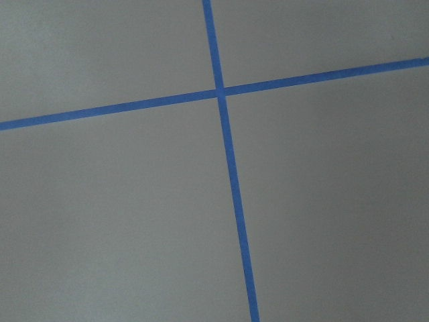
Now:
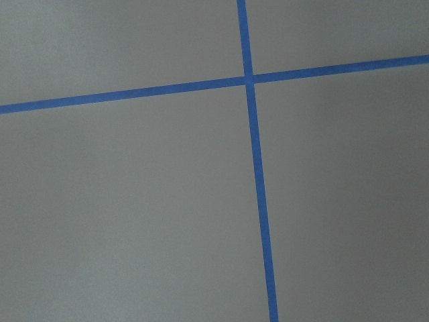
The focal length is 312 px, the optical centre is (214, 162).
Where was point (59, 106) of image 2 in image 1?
[36, 124]
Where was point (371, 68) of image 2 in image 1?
[338, 77]
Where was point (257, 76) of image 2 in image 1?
[228, 88]
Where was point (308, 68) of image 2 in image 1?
[277, 79]
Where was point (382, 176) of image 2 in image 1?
[353, 181]
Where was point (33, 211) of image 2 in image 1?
[14, 229]
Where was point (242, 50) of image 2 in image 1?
[212, 64]
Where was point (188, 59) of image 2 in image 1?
[160, 74]
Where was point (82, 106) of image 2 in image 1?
[59, 124]
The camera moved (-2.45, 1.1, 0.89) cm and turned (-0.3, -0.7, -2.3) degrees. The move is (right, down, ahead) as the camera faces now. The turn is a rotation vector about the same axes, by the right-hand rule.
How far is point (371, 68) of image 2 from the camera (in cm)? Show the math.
Same point in image 1: (338, 77)
Lens distortion: small
Without the rotation = (338, 77) rotated by (0.3, 0.7, 2.3) degrees = (346, 80)
Disparity in x = 346 - 371 = -25 px
Pixels from centre = 346 - 214 = 132 px
Depth = (focal length * move right - pixels from centre * move ahead) / disparity = (312 * (-2.45) - 132 * 0.89) / (-25) = (-764.4 - 117.48) / (-25) = -881.88 / (-25) = 35.3 cm
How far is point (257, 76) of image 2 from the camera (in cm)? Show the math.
Same point in image 1: (228, 88)
Lens distortion: small
Without the rotation = (228, 88) rotated by (0.3, 0.7, 2.3) degrees = (235, 87)
Disparity in x = 235 - 257 = -22 px
Pixels from centre = 235 - 214 = 21 px
Depth = (focal length * move right - pixels from centre * move ahead) / disparity = (312 * (-2.45) - 21 * 0.89) / (-22) = (-764.4 - 18.69) / (-22) = -783.09 / (-22) = 35.6 cm
